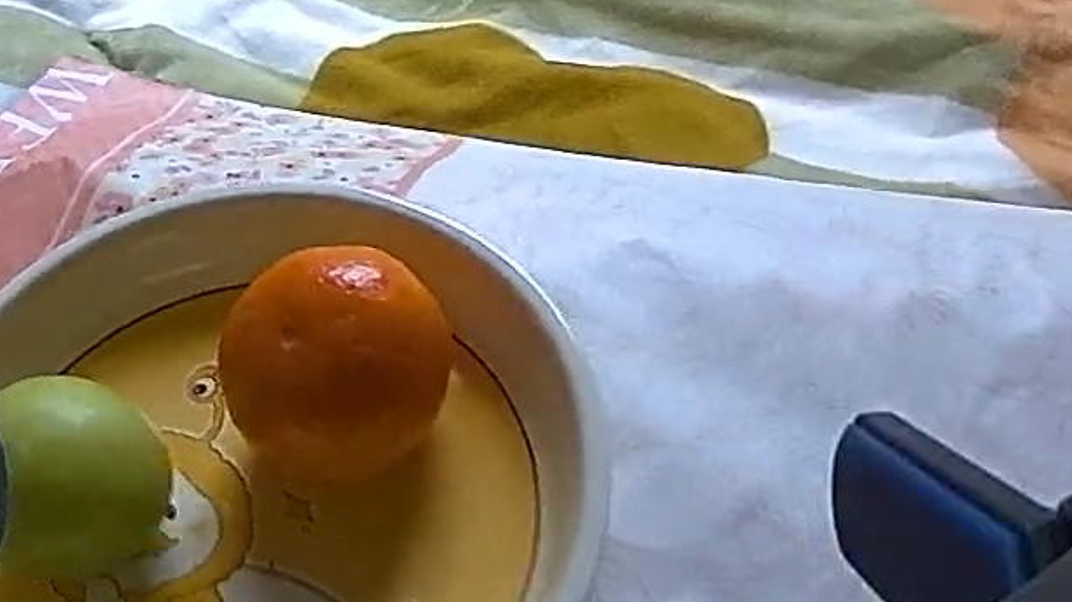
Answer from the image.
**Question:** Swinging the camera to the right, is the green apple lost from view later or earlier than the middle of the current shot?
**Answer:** Earlier

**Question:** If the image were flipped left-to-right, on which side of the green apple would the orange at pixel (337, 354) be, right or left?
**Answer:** Left

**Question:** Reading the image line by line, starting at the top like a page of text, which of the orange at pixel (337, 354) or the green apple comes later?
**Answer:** The green apple

